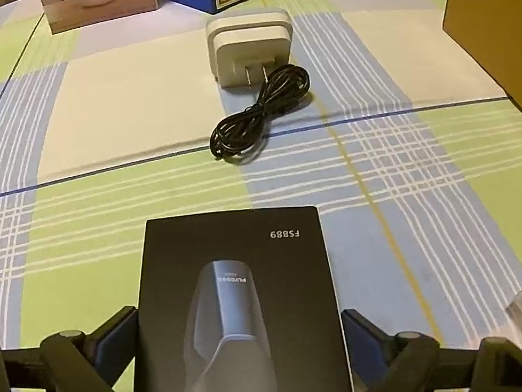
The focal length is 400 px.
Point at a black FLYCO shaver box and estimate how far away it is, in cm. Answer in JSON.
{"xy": [240, 337], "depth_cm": 13.6}
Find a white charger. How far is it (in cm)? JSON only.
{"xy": [250, 42], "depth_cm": 26.3}
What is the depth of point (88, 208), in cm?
24.8
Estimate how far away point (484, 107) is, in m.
0.286
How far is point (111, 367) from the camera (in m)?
0.114
